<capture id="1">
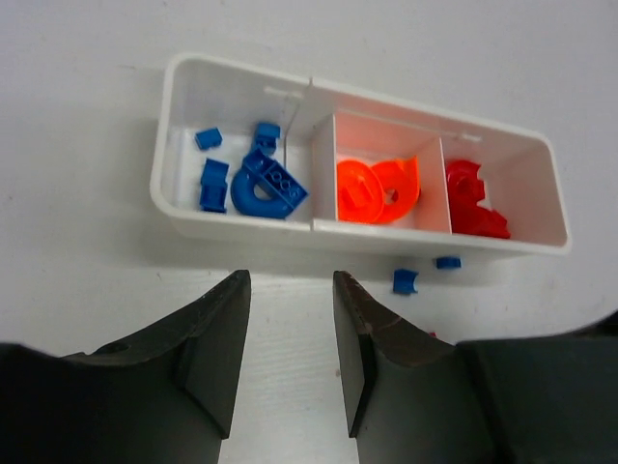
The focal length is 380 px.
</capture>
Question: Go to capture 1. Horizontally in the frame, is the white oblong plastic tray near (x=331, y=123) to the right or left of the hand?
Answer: right

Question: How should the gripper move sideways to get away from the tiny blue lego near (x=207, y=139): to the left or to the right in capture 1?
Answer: right

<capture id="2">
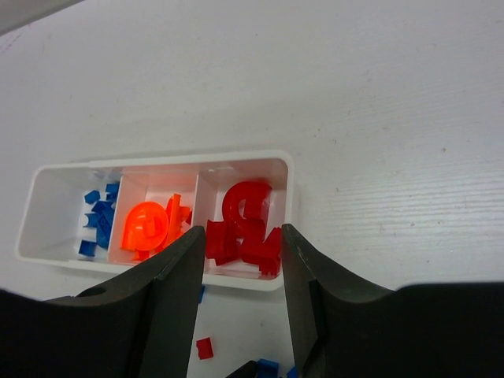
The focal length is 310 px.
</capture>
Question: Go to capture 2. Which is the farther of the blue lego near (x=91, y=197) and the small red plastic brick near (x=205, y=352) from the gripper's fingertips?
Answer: blue lego

